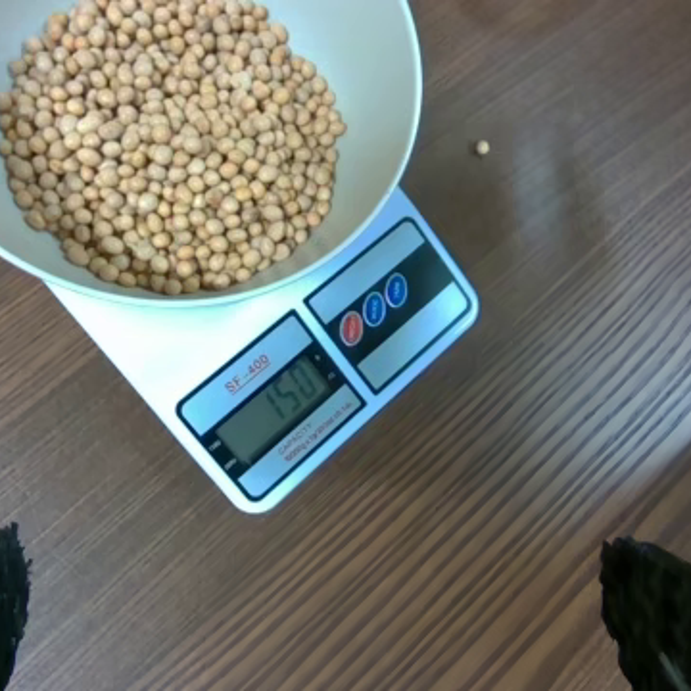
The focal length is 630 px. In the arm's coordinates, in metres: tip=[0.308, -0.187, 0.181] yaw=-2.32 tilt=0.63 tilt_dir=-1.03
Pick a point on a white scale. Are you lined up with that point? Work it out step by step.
White scale: at (265, 373)
Where the gripper would land if it went straight down: (243, 482)
Error right in the image ≈ 0.008 m
Error up in the image ≈ 0.047 m
Image right, in the arm's axes = (cos(yaw), sin(yaw)) = (cos(-2.32), sin(-2.32)) = (-0.681, -0.732)
Image up, in the arm's axes = (-sin(yaw), cos(yaw)) = (0.732, -0.681)
Move = error right × image right + error up × image up = 0.008 × (-0.681, -0.732) + 0.047 × (0.732, -0.681) = (0.029, -0.038) m
Target = tip + move = (0.308, -0.187) + (0.029, -0.038) = (0.337, -0.225) m
Length of the move = √(0.029² + (-0.038)²) = 0.048 m
Lined up (within 0.02 m)? 0.048 ≥ 0.02, so no
